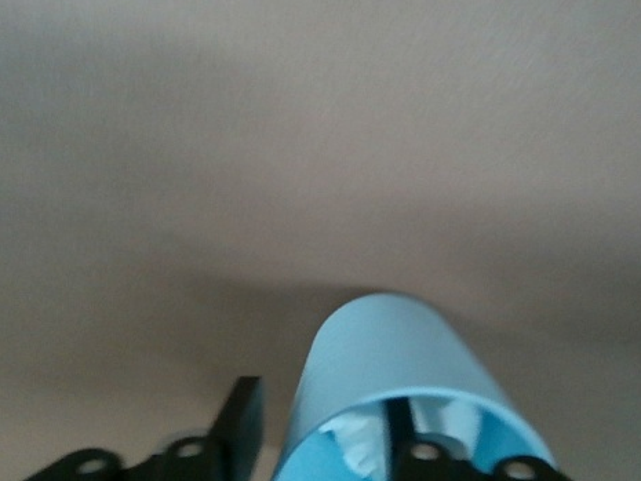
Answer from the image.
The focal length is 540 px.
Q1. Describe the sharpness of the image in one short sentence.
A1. The image is somewhat soft and grainy, with little fine detail.

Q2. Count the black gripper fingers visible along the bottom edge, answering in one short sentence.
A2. There are two black gripper fingers.

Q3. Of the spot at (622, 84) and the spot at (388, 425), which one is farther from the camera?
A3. spot at (622, 84)

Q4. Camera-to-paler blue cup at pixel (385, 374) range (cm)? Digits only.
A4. 13.7

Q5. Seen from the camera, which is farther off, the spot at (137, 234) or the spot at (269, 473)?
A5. spot at (269, 473)

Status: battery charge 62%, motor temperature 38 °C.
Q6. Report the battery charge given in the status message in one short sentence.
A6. The battery charge is 62%.

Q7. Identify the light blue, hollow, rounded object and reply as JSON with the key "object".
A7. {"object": "cup"}

